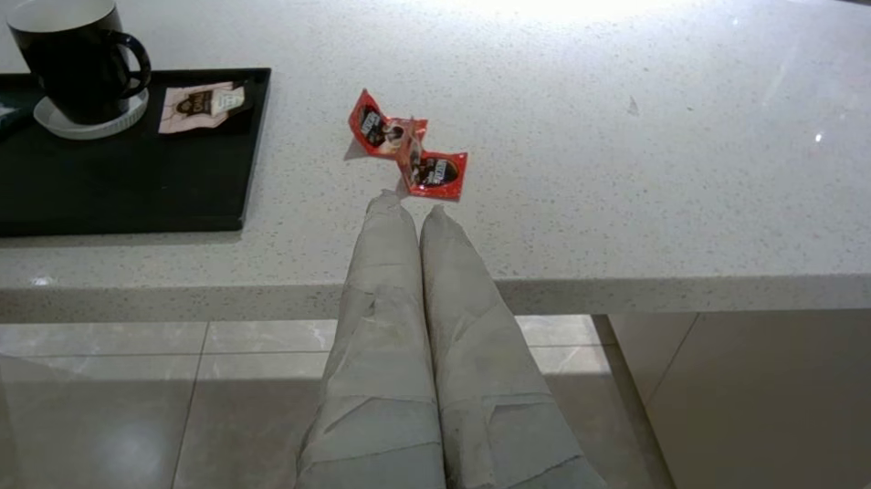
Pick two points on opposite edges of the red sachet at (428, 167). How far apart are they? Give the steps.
True size ≈ 5.5 cm
Endpoints: (397, 162), (463, 173)
Size in the image = sqrt((463 - 397)^2 + (173 - 162)^2) = 67 px
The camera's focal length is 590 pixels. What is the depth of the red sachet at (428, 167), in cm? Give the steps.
Distance from the camera = focal length * true size / size in the image = 590 * 5.5 / 67 = 48.4 cm
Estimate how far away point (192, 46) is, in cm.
64.2
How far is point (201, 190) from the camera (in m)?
0.470
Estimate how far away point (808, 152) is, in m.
0.510
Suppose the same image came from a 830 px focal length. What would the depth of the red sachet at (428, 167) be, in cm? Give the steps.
Distance from the camera = focal length * true size / size in the image = 830 * 5.5 / 67 = 68.1 cm
